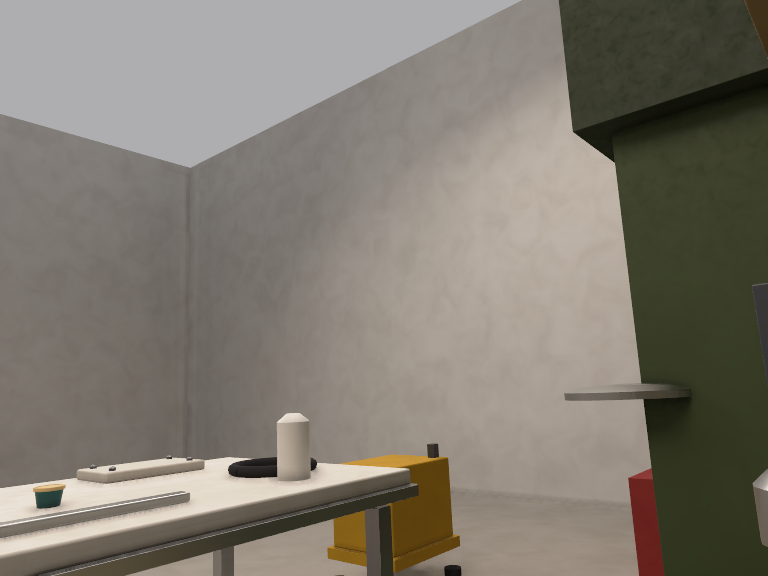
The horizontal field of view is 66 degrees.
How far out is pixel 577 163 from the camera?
575.4cm

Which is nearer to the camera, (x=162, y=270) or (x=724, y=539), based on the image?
(x=724, y=539)

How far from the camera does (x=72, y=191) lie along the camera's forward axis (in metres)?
8.895

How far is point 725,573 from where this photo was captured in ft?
4.701

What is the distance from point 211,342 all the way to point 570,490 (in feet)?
20.305

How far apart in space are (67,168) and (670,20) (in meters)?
9.265

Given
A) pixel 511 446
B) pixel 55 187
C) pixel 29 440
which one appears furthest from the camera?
pixel 55 187

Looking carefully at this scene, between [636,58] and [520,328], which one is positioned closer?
[636,58]

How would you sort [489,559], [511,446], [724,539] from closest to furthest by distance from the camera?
1. [724,539]
2. [489,559]
3. [511,446]

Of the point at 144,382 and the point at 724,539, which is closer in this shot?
the point at 724,539

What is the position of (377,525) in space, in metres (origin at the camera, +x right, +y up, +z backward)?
(-0.020, -0.738, -1.822)

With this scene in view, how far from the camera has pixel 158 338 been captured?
9600 millimetres

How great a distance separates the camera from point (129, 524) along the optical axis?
1.228m

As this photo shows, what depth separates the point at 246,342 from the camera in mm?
8935

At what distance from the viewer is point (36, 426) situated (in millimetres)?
8060

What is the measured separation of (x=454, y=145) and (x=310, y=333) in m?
3.169

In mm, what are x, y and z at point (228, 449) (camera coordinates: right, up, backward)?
(-2377, -2468, -8958)

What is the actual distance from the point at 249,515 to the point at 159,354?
28.982 feet

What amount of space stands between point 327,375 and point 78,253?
434.8 cm

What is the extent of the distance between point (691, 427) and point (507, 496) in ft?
15.448

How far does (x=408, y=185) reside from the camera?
7.143m

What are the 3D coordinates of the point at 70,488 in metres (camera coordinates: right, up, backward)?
(-0.962, -0.615, -1.798)

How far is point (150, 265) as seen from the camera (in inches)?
381.16
